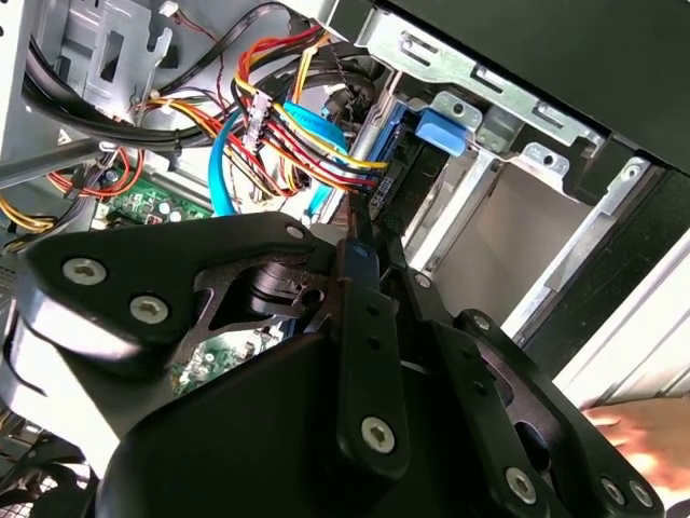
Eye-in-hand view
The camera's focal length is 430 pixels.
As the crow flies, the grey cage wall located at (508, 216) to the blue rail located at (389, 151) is 119 millimetres.
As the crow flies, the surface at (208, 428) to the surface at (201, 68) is 279 millimetres.
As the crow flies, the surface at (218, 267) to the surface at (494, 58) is 96 millimetres.
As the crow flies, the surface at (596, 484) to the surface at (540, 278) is 86 millimetres.
